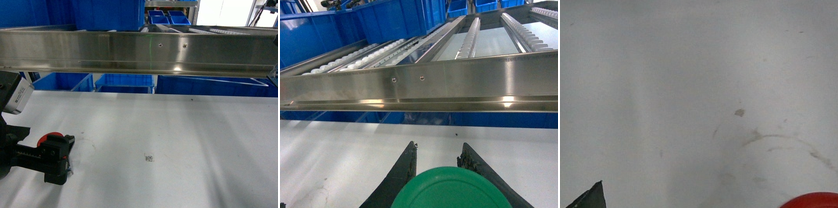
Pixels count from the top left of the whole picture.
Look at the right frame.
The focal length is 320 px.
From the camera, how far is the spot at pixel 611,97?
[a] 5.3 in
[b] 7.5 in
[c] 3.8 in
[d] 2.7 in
[b]
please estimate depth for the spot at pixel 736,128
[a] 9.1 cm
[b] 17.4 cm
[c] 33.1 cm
[b]
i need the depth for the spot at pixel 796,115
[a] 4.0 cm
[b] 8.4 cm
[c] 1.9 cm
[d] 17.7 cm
[d]
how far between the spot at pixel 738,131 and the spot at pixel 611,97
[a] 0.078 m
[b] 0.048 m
[a]
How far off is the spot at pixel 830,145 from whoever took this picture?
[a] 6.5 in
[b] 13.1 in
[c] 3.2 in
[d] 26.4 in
[a]
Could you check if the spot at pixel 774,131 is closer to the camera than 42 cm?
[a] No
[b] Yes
[b]
